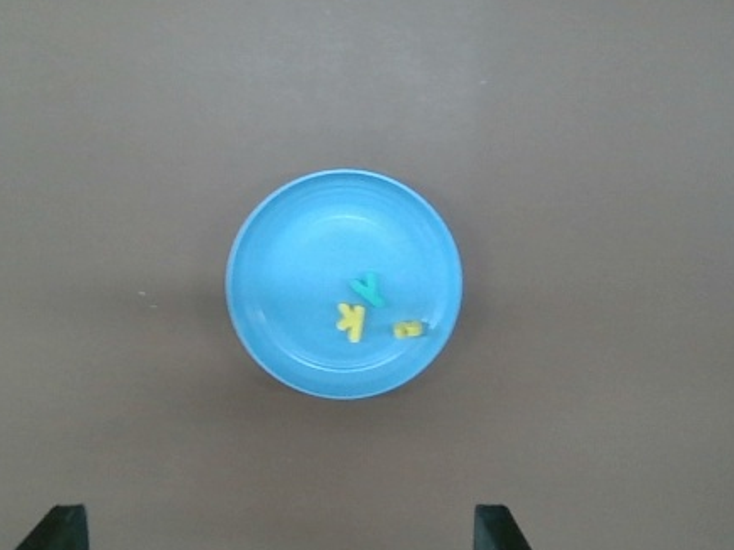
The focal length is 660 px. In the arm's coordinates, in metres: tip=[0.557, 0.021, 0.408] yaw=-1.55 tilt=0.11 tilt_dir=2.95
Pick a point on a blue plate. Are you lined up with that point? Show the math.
Blue plate: at (343, 274)
Spot straight below the gripper: (323, 252)
Offset right in the image ≈ 0.017 m
Offset up in the image ≈ -0.019 m
Image right, in the arm's axes = (cos(yaw), sin(yaw)) = (cos(-1.55), sin(-1.55)) = (0.021, -1.000)
Image up, in the arm's axes = (-sin(yaw), cos(yaw)) = (1.000, 0.021)
Move = offset right · image right + offset up · image up = 0.017 · (0.021, -1.000) + (-0.019) · (1.000, 0.021) = (-0.019, -0.017) m
Target = tip + move = (0.557, 0.021) + (-0.019, -0.017) = (0.538, 0.004) m
Length of the move = √((-0.019)² + (-0.017)²) = 0.025 m
Lined up (within 0.02 m)? 0.025 ≥ 0.02, so no
